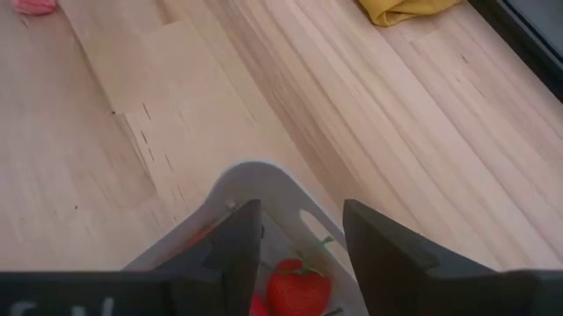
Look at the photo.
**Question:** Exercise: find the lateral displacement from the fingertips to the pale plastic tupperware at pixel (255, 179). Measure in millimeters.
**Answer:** Left by 23 mm

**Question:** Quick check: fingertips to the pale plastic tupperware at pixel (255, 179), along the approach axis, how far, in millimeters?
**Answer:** 39 mm

